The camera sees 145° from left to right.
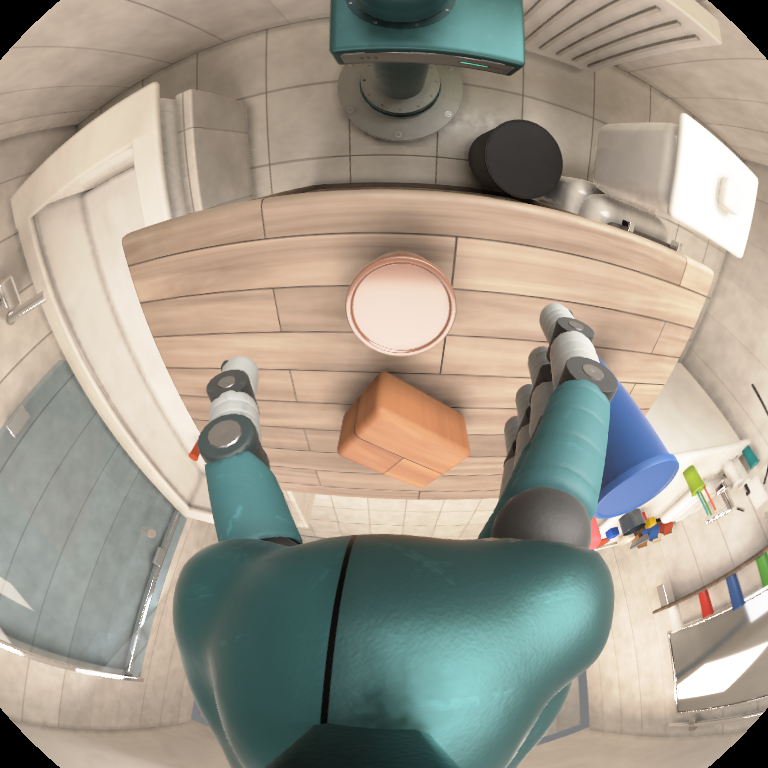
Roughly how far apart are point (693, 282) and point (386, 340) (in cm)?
46.5

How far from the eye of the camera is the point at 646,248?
0.818 feet

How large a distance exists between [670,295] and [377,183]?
1084 mm

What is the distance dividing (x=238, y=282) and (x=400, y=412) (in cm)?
24.8

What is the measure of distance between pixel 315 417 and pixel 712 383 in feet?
7.882

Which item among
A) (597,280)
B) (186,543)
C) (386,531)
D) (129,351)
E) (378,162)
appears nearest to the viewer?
(597,280)

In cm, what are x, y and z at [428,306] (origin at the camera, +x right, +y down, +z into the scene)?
(4.1, -7.2, 27.2)

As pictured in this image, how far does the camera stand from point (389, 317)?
28.1 cm

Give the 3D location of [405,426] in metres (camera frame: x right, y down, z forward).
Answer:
(0.025, 0.049, 0.346)

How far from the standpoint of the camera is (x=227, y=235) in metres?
0.281

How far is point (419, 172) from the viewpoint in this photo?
3.332 ft

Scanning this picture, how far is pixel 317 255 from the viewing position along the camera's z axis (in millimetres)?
299

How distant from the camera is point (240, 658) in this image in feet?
0.073

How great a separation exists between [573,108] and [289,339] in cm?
148.8

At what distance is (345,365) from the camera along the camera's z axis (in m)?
0.393

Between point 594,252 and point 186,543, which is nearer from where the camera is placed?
point 594,252

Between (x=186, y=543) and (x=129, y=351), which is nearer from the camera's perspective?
(x=129, y=351)

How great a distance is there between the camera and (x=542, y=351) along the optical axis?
127 millimetres

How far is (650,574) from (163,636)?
4069mm

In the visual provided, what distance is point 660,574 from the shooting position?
1.300m

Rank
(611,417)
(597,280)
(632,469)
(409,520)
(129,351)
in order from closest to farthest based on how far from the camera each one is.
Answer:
(632,469) < (611,417) < (597,280) < (129,351) < (409,520)

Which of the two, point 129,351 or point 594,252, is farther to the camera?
point 129,351

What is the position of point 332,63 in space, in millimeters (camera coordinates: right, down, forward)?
(-203, -1264, 698)
